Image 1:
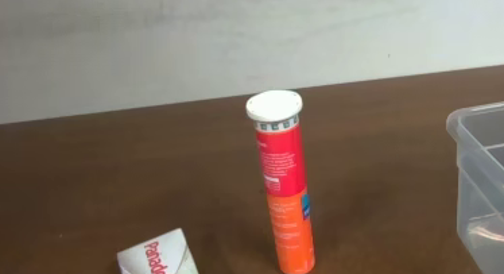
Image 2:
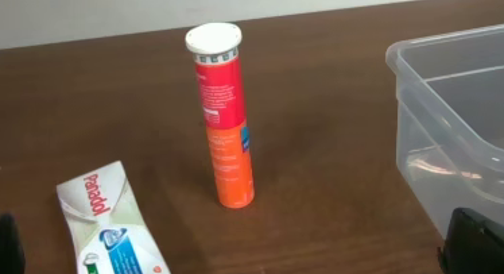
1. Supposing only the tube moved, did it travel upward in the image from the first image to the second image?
Yes.
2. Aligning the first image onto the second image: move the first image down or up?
Up.
